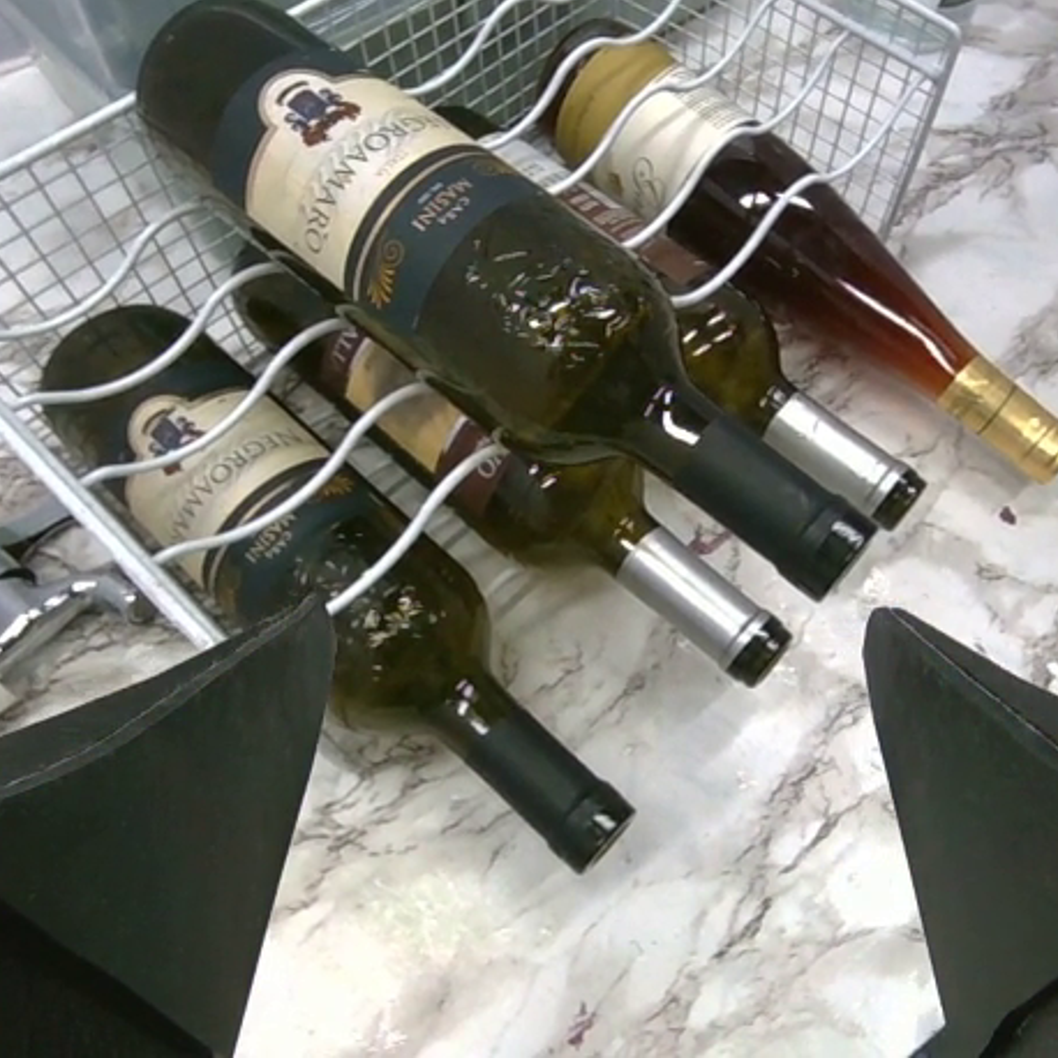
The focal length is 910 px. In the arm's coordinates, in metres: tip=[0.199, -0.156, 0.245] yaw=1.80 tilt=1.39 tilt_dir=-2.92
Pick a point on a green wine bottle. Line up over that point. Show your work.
Green wine bottle: pixel (546, 331)
Where the gripper would land: (593, 833)
Gap right in the picture ≈ -0.017 m
Gap up in the picture ≈ 0.120 m
Picture right, in the arm's axes = (cos(yaw), sin(yaw)) = (cos(1.80), sin(1.80)) = (-0.227, 0.974)
Picture up, in the arm's axes = (-sin(yaw), cos(yaw)) = (-0.974, -0.227)
Move = gap right × picture right + gap up × picture up = -0.017 × (-0.227, 0.974) + 0.120 × (-0.974, -0.227) = (-0.113, -0.044) m
New position = tip + move = (0.199, -0.156) + (-0.113, -0.044) = (0.086, -0.200) m
Distance to move = √((-0.113)² + (-0.044)²) = 0.121 m
Lined up to begin with (within 0.02 m)? 0.121 ≥ 0.02, so no
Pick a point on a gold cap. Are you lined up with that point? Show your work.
Gold cap: pixel (982, 398)
Where the gripper would land: (593, 833)
Gap right in the picture ≈ 0.173 m
Gap up in the picture ≈ 0.193 m
Picture right, in the arm's axes = (cos(yaw), sin(yaw)) = (cos(1.80), sin(1.80)) = (-0.227, 0.974)
Picture up, in the arm's axes = (-sin(yaw), cos(yaw)) = (-0.974, -0.227)
Move = gap right × picture right + gap up × picture up = 0.173 × (-0.227, 0.974) + 0.193 × (-0.974, -0.227) = (-0.227, 0.125) m
New position = tip + move = (0.199, -0.156) + (-0.227, 0.125) = (-0.028, -0.031) m
Distance to move = √((-0.227)² + 0.125²) = 0.259 m
Lined up (within 0.02 m)? 0.259 ≥ 0.02, so no
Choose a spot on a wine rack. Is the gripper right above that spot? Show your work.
Wine rack: pixel (449, 24)
Where the gripper would land: (593, 833)
Gap right in the picture ≈ -0.074 m
Gap up in the picture ≈ 0.346 m
Picture right, in the arm's axes = (cos(yaw), sin(yaw)) = (cos(1.80), sin(1.80)) = (-0.227, 0.974)
Picture up, in the arm's axes = (-sin(yaw), cos(yaw)) = (-0.974, -0.227)
Move = gap right × picture right + gap up × picture up = -0.074 × (-0.227, 0.974) + 0.346 × (-0.974, -0.227) = (-0.320, -0.151) m
New position = tip + move = (0.199, -0.156) + (-0.320, -0.151) = (-0.121, -0.307) m
Distance to move = √((-0.320)² + (-0.151)²) = 0.354 m
Lined up (within 0.02 m)? 0.354 ≥ 0.02, so no
